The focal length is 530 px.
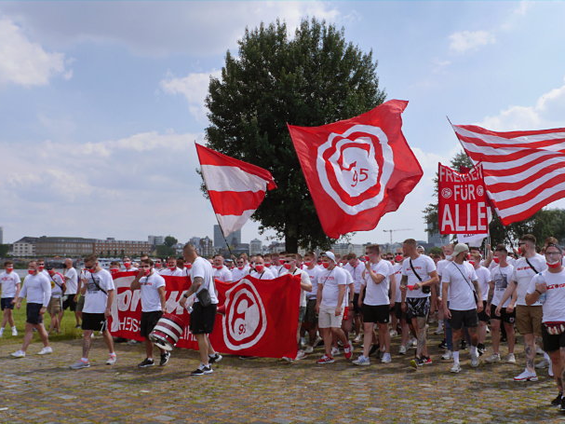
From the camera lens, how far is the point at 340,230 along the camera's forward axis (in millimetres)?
9683

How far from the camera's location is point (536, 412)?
6.50 metres

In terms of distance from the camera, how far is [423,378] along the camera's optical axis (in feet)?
28.5

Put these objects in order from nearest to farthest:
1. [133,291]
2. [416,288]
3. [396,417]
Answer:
[396,417] < [416,288] < [133,291]

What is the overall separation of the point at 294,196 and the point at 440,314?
15.4 meters

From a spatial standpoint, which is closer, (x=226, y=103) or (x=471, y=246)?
(x=471, y=246)

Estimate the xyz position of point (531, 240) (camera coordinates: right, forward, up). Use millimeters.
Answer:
(4251, 8831, -491)

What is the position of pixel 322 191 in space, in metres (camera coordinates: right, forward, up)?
(0.76, 9.98, 0.39)

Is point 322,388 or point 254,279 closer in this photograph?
point 322,388

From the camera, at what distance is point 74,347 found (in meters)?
13.1

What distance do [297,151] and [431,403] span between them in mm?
5357

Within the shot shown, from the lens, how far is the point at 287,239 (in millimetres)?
28561

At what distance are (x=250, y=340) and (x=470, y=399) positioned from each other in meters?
4.89

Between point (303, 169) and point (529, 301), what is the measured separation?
15.2 feet

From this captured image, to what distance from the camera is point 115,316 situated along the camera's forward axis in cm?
1393

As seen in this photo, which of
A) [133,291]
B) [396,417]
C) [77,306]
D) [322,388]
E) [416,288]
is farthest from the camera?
[77,306]

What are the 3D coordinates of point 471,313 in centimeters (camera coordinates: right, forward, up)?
(335, 924, -180)

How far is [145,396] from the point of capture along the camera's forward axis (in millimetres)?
7876

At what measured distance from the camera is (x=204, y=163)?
12147 millimetres

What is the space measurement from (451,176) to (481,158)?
1.13 metres

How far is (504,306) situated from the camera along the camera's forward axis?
979cm

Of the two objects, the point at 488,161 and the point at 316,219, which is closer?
the point at 488,161

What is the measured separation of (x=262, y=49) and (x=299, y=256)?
1595 centimetres
